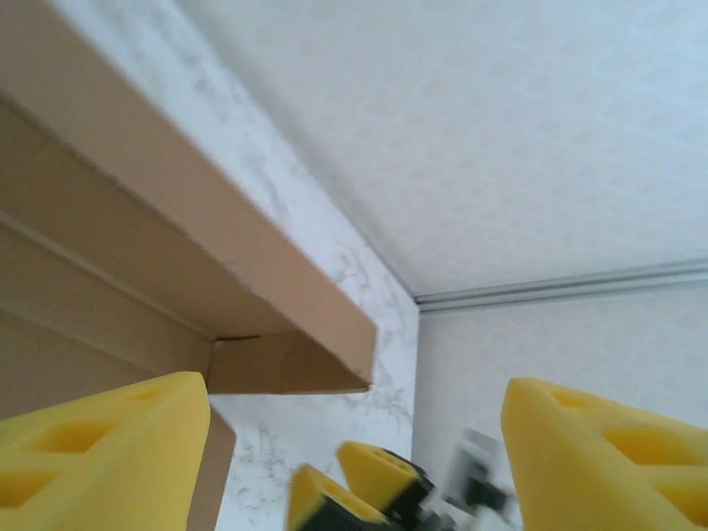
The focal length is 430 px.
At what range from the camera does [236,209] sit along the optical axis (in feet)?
0.685

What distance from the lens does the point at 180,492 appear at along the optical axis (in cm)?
8.3

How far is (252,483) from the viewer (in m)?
0.412

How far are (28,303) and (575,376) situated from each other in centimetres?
77.9

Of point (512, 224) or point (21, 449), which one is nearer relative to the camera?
point (21, 449)

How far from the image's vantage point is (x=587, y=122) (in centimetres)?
49.3

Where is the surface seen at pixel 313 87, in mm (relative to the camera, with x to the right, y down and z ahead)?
(-45, -204, 502)

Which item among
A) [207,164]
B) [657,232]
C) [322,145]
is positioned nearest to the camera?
[207,164]

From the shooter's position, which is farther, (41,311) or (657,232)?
(657,232)

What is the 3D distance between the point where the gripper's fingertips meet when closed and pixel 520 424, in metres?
0.034

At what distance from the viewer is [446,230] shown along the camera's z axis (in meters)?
0.722

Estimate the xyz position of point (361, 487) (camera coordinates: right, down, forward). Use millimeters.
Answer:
(7, 174, 334)

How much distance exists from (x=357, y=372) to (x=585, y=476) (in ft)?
0.762

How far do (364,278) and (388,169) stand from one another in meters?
0.182

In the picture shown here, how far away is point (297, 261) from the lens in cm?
24.7

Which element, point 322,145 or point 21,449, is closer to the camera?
point 21,449

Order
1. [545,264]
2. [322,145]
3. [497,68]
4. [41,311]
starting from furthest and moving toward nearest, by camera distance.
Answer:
[545,264] → [322,145] → [497,68] → [41,311]

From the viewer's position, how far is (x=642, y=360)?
2.328 ft

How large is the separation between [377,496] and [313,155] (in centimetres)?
42.6

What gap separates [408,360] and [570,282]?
0.335 meters

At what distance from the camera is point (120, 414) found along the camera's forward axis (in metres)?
0.072

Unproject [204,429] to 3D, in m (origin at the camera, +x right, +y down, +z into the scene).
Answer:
(-0.033, 0.037, 0.095)

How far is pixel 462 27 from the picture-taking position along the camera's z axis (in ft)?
1.363

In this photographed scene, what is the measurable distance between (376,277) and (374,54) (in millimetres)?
374

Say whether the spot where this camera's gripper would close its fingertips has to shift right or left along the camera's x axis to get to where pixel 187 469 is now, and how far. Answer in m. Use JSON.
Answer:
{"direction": "left", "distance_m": 0.034}

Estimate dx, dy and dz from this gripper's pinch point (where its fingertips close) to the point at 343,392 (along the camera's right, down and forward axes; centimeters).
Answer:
(-0.7, 6.2, 21.4)

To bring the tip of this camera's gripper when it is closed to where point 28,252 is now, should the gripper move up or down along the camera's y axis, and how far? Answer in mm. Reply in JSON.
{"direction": "up", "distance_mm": 37}
